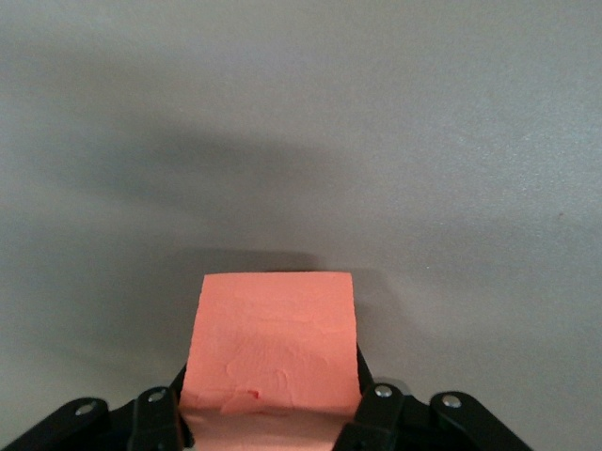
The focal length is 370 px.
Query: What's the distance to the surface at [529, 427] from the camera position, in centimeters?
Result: Somewhere near 18.2 cm.
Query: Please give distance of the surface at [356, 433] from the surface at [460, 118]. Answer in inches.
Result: Around 5.4 in, point to point.
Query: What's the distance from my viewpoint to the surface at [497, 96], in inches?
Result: That's 6.3 in.
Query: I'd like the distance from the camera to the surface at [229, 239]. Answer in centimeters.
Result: 18.7 cm.
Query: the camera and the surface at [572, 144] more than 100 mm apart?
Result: Yes.
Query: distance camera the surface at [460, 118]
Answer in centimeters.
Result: Close to 16.2 cm.
